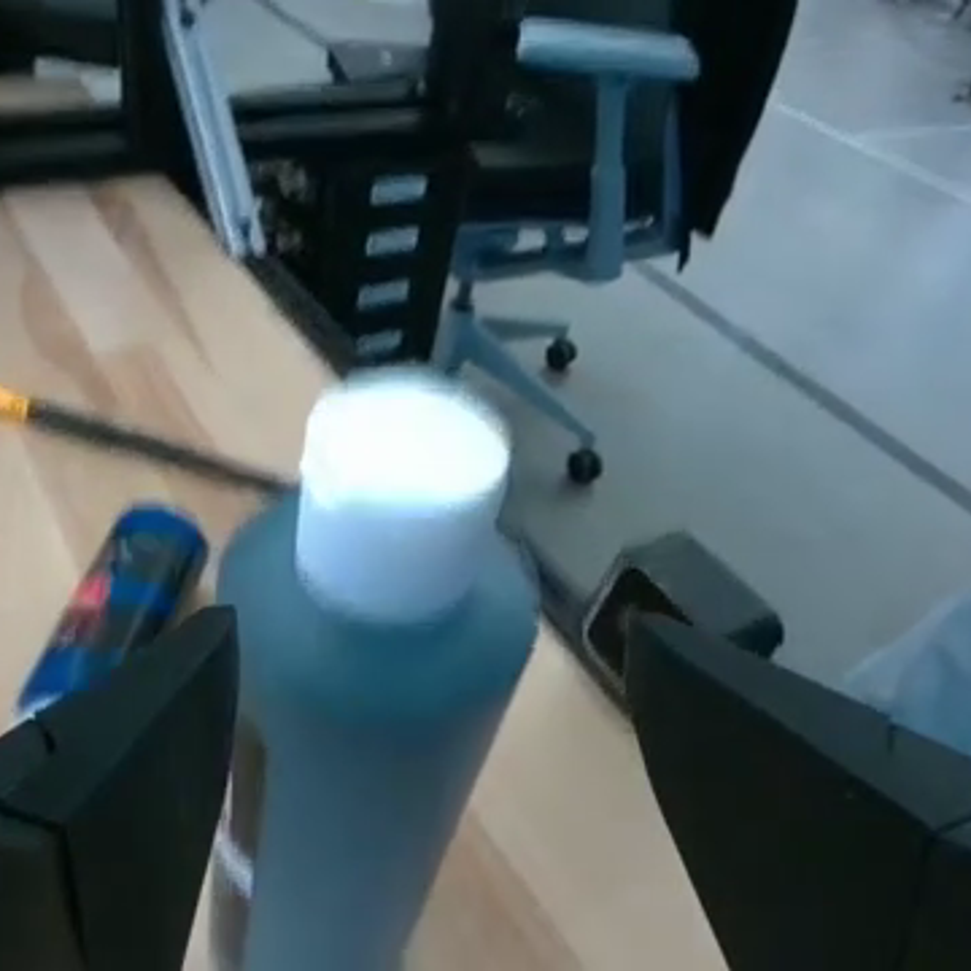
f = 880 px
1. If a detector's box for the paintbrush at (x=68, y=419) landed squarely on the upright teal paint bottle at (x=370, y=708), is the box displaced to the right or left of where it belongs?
Right.
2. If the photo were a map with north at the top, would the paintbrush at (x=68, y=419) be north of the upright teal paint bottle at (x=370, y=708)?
Yes.
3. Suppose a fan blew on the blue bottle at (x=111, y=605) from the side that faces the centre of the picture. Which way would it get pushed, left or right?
Left.
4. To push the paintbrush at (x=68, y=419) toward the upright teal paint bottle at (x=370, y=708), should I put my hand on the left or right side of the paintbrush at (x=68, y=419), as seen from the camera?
Left.
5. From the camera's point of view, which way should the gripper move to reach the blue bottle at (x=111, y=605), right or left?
Left.
